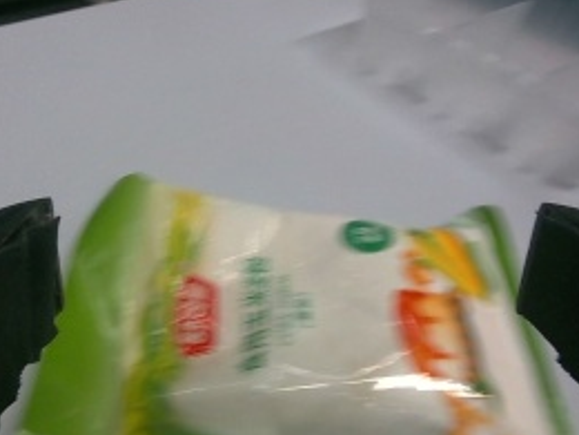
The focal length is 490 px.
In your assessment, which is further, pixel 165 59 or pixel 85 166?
pixel 165 59

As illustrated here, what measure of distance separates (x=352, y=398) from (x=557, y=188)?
0.256 metres

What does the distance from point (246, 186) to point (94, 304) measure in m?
0.130

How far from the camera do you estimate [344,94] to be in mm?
400

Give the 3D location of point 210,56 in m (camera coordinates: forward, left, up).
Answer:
(0.407, 0.068, 0.138)

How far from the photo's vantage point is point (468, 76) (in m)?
0.362

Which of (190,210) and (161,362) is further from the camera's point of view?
(190,210)

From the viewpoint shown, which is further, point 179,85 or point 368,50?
point 368,50

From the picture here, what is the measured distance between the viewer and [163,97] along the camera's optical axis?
0.354 m

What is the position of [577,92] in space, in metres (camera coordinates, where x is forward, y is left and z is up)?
(0.420, -0.238, 0.104)

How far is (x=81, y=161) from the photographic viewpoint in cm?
29.2

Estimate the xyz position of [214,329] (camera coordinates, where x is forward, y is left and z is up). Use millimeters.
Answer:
(206, 32, -47)

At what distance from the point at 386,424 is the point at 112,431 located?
0.101m

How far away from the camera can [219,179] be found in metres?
0.305

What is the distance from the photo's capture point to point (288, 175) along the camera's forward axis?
31.9 cm

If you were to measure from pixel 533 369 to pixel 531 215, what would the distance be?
15.2 cm

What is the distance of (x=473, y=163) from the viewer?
1.189 ft

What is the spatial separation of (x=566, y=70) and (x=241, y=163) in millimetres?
239

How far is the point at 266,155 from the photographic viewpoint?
329 mm

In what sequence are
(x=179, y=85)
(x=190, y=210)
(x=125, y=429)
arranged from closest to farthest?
(x=125, y=429), (x=190, y=210), (x=179, y=85)

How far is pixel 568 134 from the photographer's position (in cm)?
33.2

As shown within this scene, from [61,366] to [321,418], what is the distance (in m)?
0.102

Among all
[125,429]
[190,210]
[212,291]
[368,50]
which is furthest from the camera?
[368,50]
